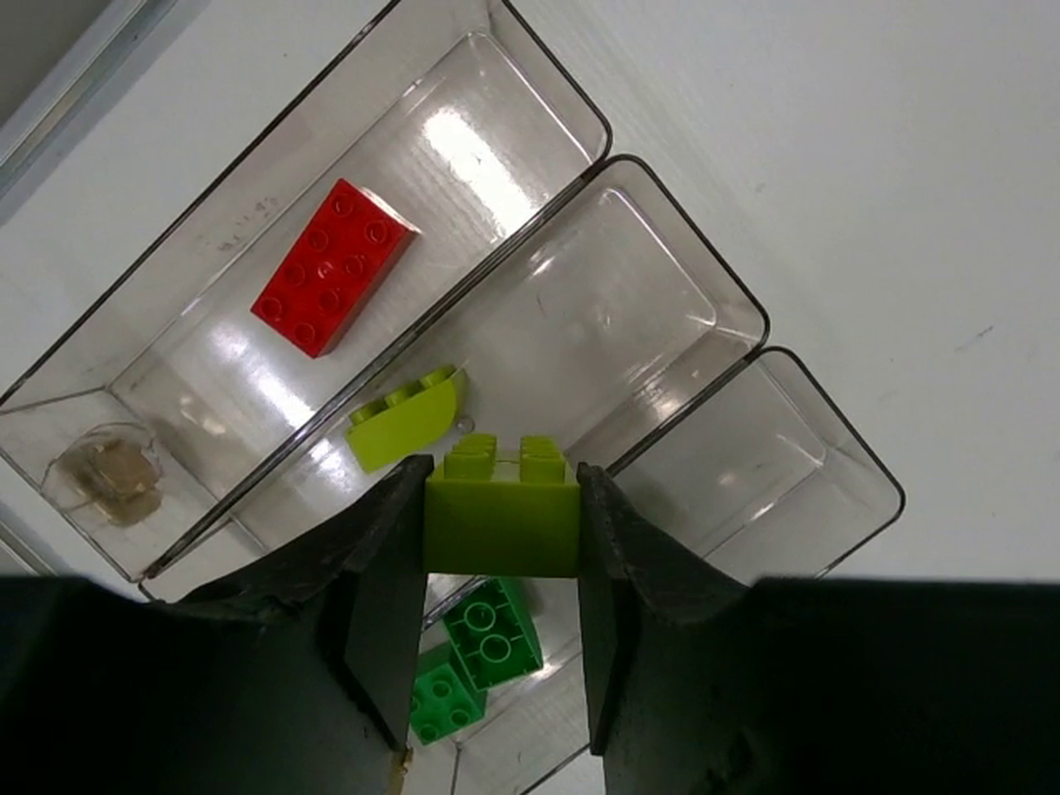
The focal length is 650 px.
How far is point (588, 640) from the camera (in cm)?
11.0
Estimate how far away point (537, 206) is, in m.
0.26
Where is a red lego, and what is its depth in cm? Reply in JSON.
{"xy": [333, 269], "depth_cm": 24.8}
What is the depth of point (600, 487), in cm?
12.4
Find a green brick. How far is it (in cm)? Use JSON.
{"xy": [491, 625], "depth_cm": 27.2}
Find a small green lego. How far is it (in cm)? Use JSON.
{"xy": [406, 421], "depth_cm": 24.6}
